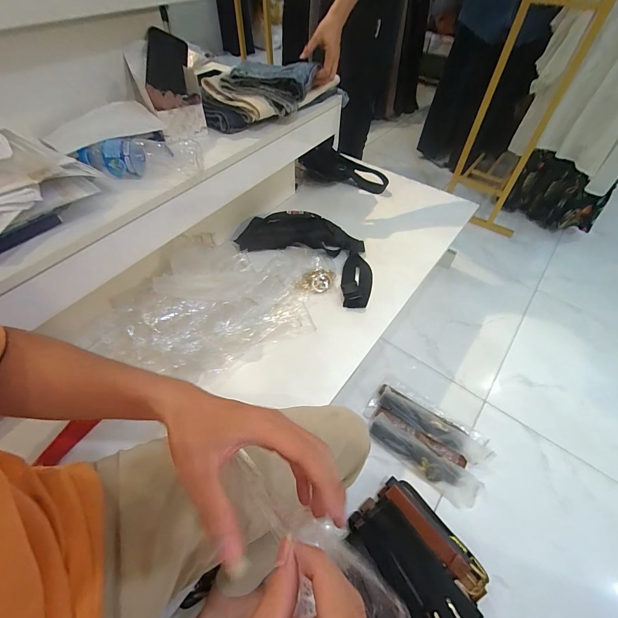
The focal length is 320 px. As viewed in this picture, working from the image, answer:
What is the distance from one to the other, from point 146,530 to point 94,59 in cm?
87.3

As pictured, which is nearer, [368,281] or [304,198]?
[368,281]

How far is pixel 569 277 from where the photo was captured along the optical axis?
4.335 feet

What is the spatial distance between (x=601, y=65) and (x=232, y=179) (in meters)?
1.34

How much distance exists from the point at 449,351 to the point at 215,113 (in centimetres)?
98.6

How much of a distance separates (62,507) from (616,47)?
180.5 centimetres

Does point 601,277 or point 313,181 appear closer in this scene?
point 313,181

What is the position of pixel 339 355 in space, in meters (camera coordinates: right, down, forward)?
(0.070, 0.106, 0.724)

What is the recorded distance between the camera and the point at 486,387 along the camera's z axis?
100.7 centimetres

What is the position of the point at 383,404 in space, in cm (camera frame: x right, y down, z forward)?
(22.2, 28.2, 93.5)

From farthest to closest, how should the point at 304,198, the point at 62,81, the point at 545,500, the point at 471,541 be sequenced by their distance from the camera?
the point at 304,198, the point at 545,500, the point at 471,541, the point at 62,81

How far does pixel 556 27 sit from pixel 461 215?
834 millimetres

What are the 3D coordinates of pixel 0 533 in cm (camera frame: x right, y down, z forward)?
(-23.6, 17.2, 24.1)

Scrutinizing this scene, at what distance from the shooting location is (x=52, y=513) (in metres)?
0.33

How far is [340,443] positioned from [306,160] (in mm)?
938

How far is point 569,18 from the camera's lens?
110.2 cm

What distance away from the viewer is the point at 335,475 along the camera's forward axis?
0.811 ft

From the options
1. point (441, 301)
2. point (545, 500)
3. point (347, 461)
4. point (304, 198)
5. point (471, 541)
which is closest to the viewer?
point (347, 461)

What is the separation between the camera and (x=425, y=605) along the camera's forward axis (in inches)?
24.39

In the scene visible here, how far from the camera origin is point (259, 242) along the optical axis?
910mm

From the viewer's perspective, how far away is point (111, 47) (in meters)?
0.67

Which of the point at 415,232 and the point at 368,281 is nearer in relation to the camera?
the point at 368,281

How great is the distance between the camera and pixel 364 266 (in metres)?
0.89
